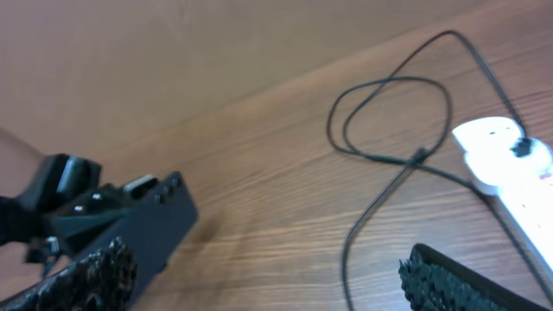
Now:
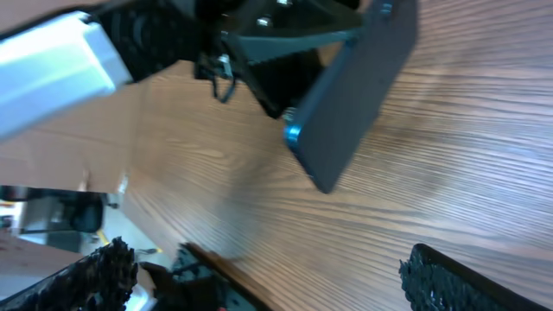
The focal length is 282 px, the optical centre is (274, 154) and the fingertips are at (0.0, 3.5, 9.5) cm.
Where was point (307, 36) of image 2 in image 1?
[102, 214]
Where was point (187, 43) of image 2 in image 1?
[19, 229]
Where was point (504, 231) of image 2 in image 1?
out of view
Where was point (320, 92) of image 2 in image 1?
[99, 240]
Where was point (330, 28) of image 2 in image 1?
[117, 208]
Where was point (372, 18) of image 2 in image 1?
[145, 203]
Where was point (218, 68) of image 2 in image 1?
[45, 247]
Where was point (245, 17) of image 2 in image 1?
[68, 206]
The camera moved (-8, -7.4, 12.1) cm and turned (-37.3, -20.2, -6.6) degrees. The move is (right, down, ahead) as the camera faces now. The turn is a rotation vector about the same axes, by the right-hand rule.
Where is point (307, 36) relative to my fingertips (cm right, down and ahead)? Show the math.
Same point in image 1: (102, 214)
Lens distortion: small
Without the rotation = (102, 214) rotated by (37.3, 20.2, 6.6) degrees = (216, 9)
Disparity in x = 216 − 307 = -91 px
Pixels from centre = 216 − 274 = -58 px
Depth = (focal length × move right − pixels from centre × move ahead) / disparity = (282 × (-8) − (-58) × 12.1) / (-91) = (-2256 − (-701.8)) / (-91) = -1554.2 / (-91) = 17.1 cm
Right of the camera = (x − centre x) × depth / focal length = (307 − 274) × 17.1 / 282 = 2.0 cm
Down from the camera = (y − centre y) × depth / focal length = (36 − 154) × 17.1 / 282 = -7.2 cm
From the fingertips = (right, down, depth) − fingertips = (2.0, -7.2, 17.1) − (0.0, 3.5, 9.5) = (2.0, -10.7, 7.6) cm
Between the fingers? no
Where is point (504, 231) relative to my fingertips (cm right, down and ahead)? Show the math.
Same point in image 1: out of view, so can't triangulate
Depth ≈ 25.6 cm
Right of the camera ≈ 21.2 cm
Down from the camera ≈ 7.1 cm
From the fingertips = (right, down, depth) − fingertips = (21.2, 7.1, 25.6) − (0.0, 3.5, 9.5) = (21.2, 3.6, 16.1) cm
Between the fingers? no
